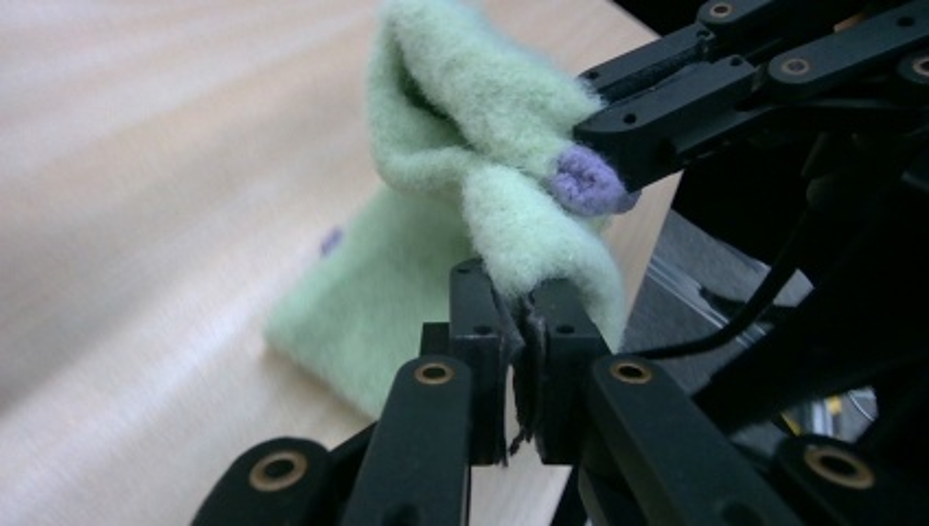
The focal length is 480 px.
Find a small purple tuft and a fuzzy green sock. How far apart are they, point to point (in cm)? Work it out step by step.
Small purple tuft: at (586, 185), depth ≈ 9.4 cm
Fuzzy green sock: at (498, 189), depth ≈ 9.5 cm
Difference in the image plane ≈ 1.7 cm
Depth difference = 9.5 - 9.4 = 0.1 cm
Total distance = √(difference in the image plane² + depth difference²) = √(1.7² + 0.1²) = 1.7 cm
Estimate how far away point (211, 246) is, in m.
0.147
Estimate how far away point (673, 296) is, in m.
1.230
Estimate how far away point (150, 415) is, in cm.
11.7
